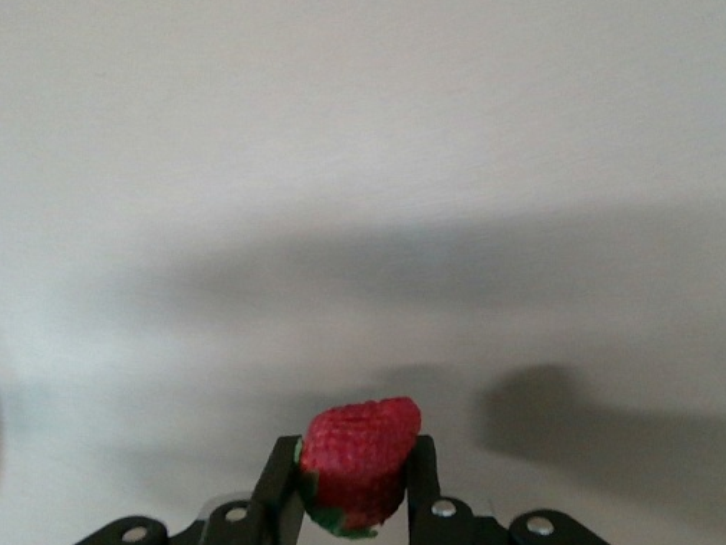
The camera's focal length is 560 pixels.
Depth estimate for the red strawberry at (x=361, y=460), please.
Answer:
0.141 meters
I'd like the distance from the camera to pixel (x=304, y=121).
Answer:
0.222 meters
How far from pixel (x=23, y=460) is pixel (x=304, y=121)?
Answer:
0.336 meters
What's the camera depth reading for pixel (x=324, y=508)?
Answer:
0.141 meters
